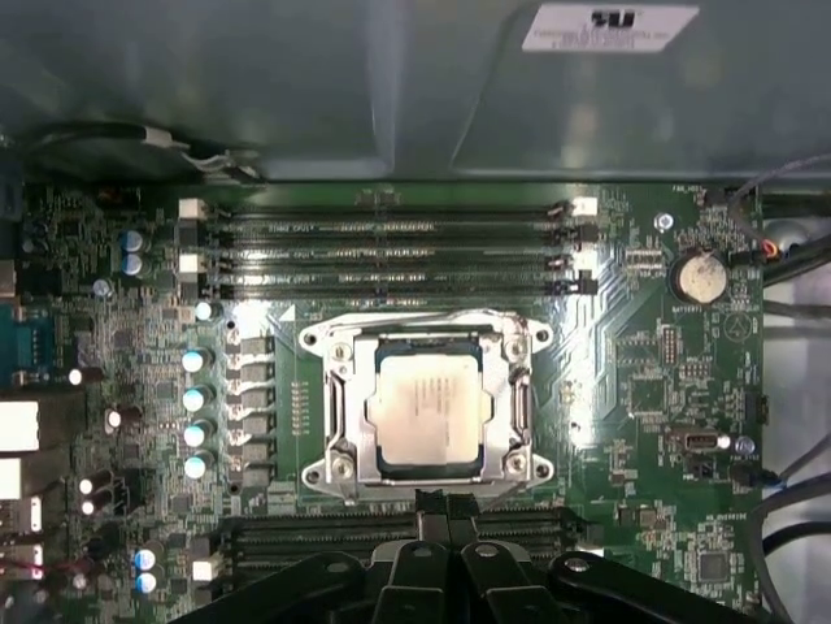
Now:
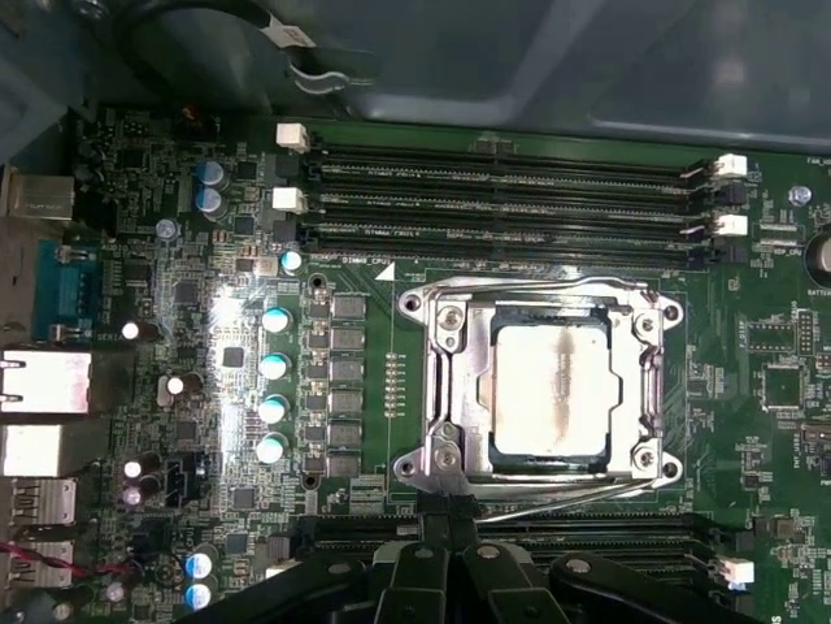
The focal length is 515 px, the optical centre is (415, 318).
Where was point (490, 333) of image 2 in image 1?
[374, 363]
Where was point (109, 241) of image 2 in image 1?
[57, 300]
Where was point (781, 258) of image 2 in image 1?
[646, 280]
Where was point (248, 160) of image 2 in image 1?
[166, 224]
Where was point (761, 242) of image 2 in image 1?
[627, 267]
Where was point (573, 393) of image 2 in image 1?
[450, 410]
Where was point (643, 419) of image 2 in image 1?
[515, 429]
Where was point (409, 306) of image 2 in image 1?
[308, 341]
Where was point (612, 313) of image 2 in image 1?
[482, 341]
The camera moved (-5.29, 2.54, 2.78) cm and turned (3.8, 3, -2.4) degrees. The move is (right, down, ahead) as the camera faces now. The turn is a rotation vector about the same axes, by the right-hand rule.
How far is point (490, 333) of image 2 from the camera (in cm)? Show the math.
Match in image 1: (374, 363)
Lens distortion: small
Corrected for the turn = (374, 363) rotated by (-3.8, -3, 2.4) degrees = (344, 396)
Disparity in x = 344 − 490 = -146 px
Pixels from centre = 344 − 415 = -71 px
Depth = (focal length × move right − pixels from centre × move ahead) ÷ disparity = (515 × (-5.29) − (-71) × 2.78) ÷ (-146) = (-2724.35 − (-197.38)) ÷ (-146) = -2526.97 ÷ (-146) = 17.3 cm
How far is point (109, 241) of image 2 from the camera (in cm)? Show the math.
Match in image 1: (57, 300)
Lens distortion: small
Corrected for the turn = (57, 300) rotated by (-3.8, -3, 2.4) degrees = (16, 318)
Disparity in x = 16 − 109 = -93 px
Pixels from centre = 16 − 415 = -399 px
Depth = (focal length × move right − pixels from centre × move ahead) ÷ disparity = (515 × (-5.29) − (-399) × 2.78) ÷ (-93) = (-2724.35 − (-1109.22)) ÷ (-93) = -1615.13 ÷ (-93) = 17.4 cm
